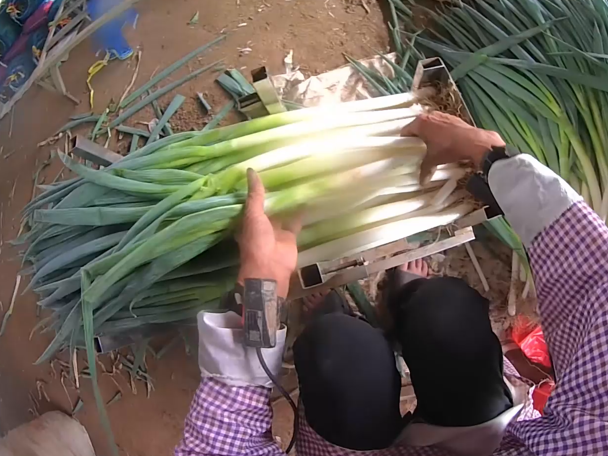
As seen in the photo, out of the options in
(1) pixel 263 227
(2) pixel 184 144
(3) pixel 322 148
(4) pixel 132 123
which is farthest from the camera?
(4) pixel 132 123

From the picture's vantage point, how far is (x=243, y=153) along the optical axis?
46.4 cm

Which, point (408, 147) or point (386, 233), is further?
point (386, 233)

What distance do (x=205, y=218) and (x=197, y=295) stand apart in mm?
176

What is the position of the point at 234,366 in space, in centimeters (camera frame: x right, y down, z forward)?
(-7.8, 14.4, 29.2)

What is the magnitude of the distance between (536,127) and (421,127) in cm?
43.0

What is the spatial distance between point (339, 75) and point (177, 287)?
2.390ft

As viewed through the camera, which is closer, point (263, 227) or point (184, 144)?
point (263, 227)

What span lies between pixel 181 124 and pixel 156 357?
757 mm

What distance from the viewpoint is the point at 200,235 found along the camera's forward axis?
14.91 inches

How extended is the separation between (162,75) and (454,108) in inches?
40.61

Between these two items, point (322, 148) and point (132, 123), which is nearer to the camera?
point (322, 148)

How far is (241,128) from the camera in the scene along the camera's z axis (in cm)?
48.0

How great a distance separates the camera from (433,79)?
0.455 meters

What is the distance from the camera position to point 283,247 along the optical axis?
36.3 centimetres

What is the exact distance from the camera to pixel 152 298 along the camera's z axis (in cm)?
46.7

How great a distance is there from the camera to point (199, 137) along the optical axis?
18.91 inches

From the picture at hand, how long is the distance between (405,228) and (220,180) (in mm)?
297

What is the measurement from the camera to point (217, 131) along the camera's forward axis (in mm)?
478

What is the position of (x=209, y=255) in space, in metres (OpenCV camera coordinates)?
(-0.139, 0.041, 0.430)

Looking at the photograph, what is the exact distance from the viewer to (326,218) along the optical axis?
451 mm

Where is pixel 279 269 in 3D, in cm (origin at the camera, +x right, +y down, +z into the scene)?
(-2.8, 4.7, 34.0)

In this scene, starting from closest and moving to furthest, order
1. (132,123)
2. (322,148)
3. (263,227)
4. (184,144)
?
(263,227)
(322,148)
(184,144)
(132,123)
